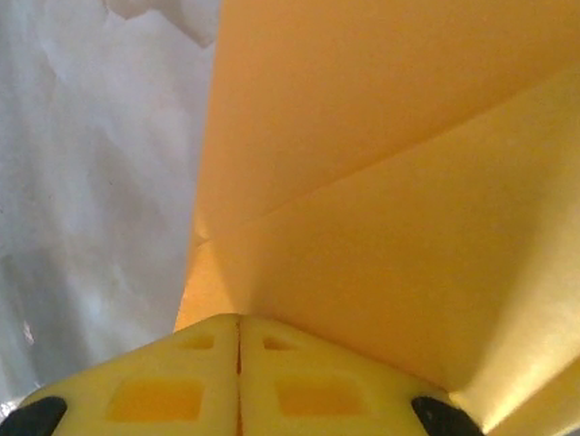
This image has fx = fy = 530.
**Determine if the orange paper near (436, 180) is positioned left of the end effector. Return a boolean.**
false

